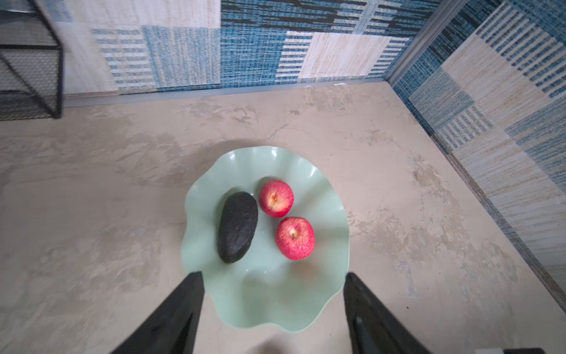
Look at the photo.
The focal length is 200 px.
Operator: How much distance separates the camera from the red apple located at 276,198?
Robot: 299mm
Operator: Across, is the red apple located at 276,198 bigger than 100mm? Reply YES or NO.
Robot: NO
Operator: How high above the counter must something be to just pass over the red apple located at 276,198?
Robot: 52mm
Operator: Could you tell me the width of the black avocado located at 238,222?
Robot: 48mm
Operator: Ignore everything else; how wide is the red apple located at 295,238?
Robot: 56mm
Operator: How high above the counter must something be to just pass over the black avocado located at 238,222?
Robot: 51mm
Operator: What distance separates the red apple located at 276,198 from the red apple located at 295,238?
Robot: 60mm
